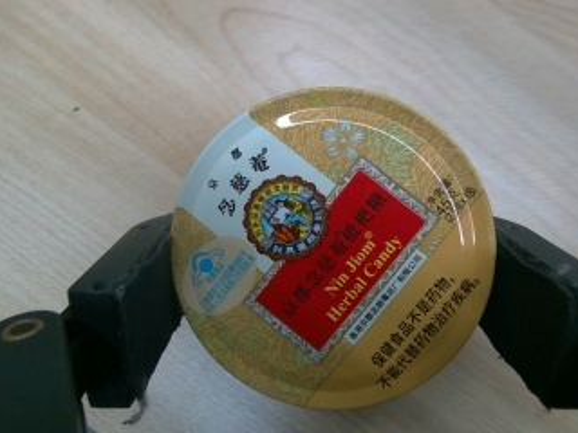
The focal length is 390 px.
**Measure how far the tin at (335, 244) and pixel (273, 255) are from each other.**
0.5 inches

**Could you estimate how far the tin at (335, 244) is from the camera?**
3.0 inches

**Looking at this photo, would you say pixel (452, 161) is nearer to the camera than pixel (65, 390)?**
Nope

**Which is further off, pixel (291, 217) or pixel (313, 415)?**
Pixel (313, 415)

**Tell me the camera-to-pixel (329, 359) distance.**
3.1 inches

